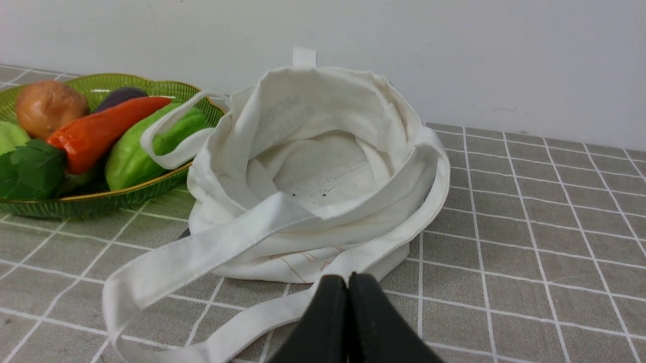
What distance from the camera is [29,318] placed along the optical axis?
29.0 centimetres

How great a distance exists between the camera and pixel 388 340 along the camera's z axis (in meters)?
0.07

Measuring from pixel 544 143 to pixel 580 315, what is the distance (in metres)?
0.28

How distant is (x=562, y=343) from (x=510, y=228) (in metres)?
0.36

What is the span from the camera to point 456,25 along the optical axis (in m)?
0.51

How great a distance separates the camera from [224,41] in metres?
0.56

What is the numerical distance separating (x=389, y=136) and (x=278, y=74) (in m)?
0.12

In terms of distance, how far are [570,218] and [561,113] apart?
0.17 metres

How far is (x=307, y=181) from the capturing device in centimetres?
44.2

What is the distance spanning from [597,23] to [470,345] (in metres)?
0.38

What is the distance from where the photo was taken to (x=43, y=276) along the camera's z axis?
31.9 cm

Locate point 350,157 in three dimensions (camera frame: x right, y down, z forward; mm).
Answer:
(29, -30, 473)

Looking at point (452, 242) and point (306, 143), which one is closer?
point (452, 242)

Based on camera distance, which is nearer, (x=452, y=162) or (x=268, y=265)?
(x=268, y=265)

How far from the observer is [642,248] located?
1.368ft

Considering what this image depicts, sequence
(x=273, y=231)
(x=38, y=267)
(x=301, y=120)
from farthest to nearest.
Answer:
(x=301, y=120) > (x=38, y=267) > (x=273, y=231)

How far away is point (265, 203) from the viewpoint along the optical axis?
27.2 cm

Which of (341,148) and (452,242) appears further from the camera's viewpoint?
(341,148)

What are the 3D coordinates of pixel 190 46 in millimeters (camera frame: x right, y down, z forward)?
(-163, -173, 567)

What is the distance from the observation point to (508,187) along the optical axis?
480mm

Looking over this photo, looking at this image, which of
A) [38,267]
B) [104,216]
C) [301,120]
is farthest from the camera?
[301,120]

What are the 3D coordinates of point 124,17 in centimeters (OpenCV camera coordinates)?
(-23.9, -20.4, 55.6)

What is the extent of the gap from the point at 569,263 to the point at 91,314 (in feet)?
1.22
